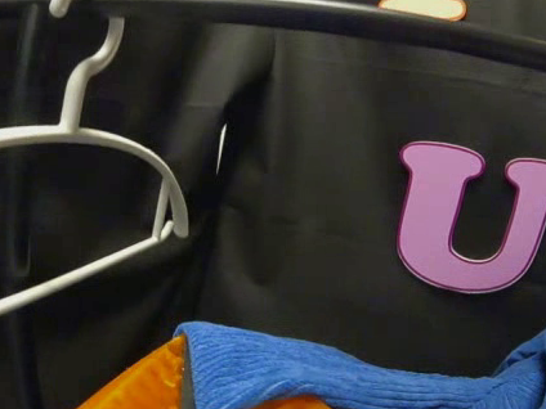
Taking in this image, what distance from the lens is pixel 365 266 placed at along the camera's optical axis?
2.558 feet

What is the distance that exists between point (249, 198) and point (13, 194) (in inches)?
27.91

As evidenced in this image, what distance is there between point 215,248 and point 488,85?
68.4 cm

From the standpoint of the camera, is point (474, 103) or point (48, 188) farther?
point (474, 103)

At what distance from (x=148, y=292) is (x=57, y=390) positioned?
26.7 centimetres

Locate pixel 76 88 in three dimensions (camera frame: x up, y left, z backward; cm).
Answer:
(6.4, 9.6, -17.9)

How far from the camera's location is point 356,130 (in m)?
0.77

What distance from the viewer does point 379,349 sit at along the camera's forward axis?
2.528 ft

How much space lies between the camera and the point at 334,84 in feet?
2.57

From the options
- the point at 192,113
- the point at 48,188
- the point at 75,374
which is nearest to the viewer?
the point at 48,188

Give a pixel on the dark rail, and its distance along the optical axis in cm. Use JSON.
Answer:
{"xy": [383, 21], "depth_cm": 16.3}

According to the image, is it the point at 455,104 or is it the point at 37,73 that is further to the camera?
the point at 455,104

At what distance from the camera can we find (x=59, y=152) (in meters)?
0.48

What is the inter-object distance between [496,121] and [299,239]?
0.46 meters

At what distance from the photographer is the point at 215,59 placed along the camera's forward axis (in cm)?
73.7

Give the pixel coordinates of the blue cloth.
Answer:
(408,407)

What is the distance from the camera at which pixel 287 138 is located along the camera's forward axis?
842mm

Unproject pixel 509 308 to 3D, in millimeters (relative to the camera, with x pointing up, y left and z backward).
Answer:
(-228, -439, -651)

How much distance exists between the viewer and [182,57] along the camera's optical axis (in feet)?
2.17
